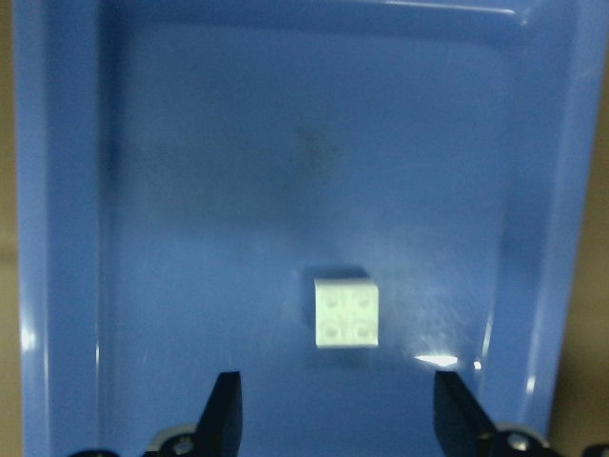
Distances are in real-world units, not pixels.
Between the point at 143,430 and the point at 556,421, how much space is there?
0.804ft

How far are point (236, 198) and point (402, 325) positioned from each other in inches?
4.65

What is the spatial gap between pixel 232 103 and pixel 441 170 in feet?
0.39

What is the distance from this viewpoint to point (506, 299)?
0.791 feet

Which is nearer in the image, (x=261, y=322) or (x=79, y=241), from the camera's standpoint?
(x=79, y=241)

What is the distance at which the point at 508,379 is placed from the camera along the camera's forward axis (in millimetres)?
238

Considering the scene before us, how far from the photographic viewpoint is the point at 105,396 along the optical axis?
25.4 cm

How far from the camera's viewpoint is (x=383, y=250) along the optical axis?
0.812 feet

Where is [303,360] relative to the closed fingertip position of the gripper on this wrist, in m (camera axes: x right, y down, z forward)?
(-0.015, 0.017, 0.094)

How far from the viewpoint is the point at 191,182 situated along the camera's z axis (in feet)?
0.79

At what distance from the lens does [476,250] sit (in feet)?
0.81

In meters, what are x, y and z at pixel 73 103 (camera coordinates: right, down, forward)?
(-0.115, -0.063, 0.217)

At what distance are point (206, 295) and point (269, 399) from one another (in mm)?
71

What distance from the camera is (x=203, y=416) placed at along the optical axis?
123 millimetres

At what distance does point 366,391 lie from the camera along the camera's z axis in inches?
10.14

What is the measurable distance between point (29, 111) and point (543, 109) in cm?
24.5

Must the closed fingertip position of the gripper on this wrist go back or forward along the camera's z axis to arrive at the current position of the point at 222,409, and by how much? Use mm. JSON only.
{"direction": "back", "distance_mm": 34}

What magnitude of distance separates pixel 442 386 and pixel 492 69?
0.17m

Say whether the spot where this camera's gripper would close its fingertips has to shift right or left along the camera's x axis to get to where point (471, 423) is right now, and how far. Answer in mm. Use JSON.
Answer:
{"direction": "right", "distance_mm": 33}

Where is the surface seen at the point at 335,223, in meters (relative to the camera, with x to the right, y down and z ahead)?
(0.016, -0.004, 0.245)

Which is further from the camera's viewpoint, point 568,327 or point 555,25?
point 568,327

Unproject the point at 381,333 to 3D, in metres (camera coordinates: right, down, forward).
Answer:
(0.043, 0.059, 0.254)

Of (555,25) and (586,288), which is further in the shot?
(586,288)

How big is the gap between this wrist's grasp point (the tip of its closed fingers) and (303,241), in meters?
0.10

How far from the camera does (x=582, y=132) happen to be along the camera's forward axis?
0.684 ft
